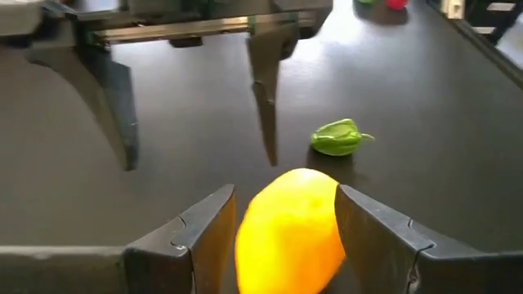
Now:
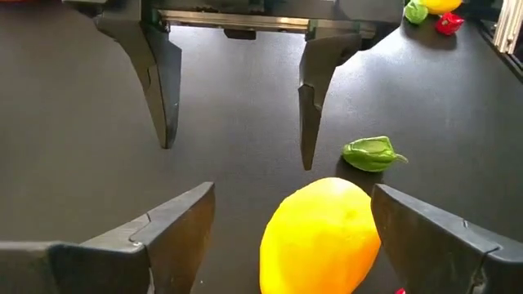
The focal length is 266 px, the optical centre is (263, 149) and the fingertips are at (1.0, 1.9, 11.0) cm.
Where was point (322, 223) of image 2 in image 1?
[290, 217]
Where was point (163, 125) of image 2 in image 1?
[122, 147]
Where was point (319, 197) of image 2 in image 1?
[285, 190]
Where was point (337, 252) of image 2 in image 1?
[306, 243]
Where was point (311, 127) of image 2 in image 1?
[268, 123]
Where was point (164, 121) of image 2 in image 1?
[122, 143]
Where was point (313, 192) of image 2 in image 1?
[280, 186]
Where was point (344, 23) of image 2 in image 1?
[281, 15]
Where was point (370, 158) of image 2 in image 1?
[337, 143]
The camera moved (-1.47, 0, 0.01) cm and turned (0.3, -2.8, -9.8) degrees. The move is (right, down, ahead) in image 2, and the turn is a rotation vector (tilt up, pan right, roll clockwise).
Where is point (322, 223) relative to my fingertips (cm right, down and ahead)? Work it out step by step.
In image 1: (290, 217)
Lens distortion: small
With the camera's turn undone = (290, 217) rotated by (-0.3, 2.8, 9.8) degrees = (291, 224)
Shift in x = 291 - 322 = -31 px
Pixels from centre = 291 - 263 = 28 px
Depth = (focal length × move right - pixels from centre × move ahead) / shift = (266 × (-1.47) - 28 × 0.01) / (-31) = (-391.02 - 0.28) / (-31) = -391.3 / (-31) = 12.6 cm
Right of the camera = (x - centre x) × depth / focal length = (322 - 263) × 12.6 / 266 = 2.8 cm
Down from the camera = (y - centre y) × depth / focal length = (223 - 149) × 12.6 / 266 = 3.5 cm
From the fingertips = (right, down, depth) - fingertips = (2.8, 3.5, 12.6) - (1.0, 1.9, 11.0) = (1.8, 1.6, 1.6) cm
Between the fingers? no
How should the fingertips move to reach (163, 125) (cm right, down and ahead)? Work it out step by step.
In image 1: (122, 147)
Lens distortion: small
With the camera's turn undone = (122, 147) rotated by (-0.3, 2.8, 9.8) degrees = (140, 126)
Shift in x = 140 - 163 = -23 px
Pixels from centre = 140 - 263 = -123 px
Depth = (focal length × move right - pixels from centre × move ahead) / shift = (266 × (-1.47) - (-123) × 0.01) / (-23) = (-391.02 - (-1.23)) / (-23) = -389.79 / (-23) = 16.9 cm
Right of the camera = (x - centre x) × depth / focal length = (163 - 263) × 16.9 / 266 = -6.4 cm
Down from the camera = (y - centre y) × depth / focal length = (125 - 149) × 16.9 / 266 = -1.5 cm
From the fingertips = (right, down, depth) - fingertips = (-6.4, -1.5, 16.9) - (1.0, 1.9, 11.0) = (-7.4, -3.4, 5.9) cm
Between the fingers? no
